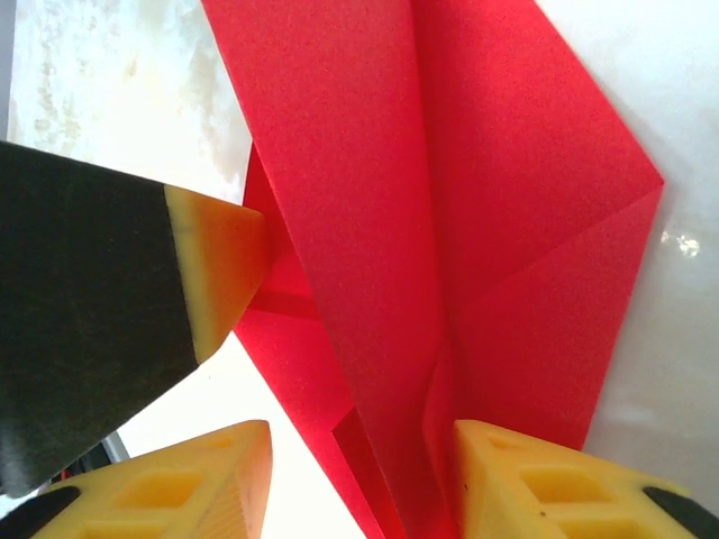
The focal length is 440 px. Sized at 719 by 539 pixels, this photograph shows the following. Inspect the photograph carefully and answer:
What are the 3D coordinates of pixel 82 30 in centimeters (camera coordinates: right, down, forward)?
(-17.4, -15.3, 27.5)

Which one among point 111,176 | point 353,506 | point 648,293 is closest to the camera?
point 111,176

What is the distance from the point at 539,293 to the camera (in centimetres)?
9.3

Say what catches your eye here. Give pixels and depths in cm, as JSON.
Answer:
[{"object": "paper", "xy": [494, 168], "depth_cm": 9.7}]

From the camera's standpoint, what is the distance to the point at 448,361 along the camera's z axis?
0.105 metres

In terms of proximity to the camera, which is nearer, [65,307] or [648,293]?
[65,307]

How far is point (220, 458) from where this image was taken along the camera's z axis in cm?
7.2

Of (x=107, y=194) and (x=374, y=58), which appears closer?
(x=107, y=194)

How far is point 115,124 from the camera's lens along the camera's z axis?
0.245 metres

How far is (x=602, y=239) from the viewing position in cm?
8.6

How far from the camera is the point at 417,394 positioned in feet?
0.312

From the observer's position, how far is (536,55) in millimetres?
91

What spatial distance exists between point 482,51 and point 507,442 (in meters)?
0.081

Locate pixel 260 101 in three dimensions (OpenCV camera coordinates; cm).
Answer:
(-1.8, -3.1, 7.9)

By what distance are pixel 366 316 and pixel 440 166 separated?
4.0cm

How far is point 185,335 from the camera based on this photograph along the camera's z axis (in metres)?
0.075

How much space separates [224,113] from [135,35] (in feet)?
0.330

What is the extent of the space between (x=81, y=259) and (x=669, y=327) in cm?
9.8
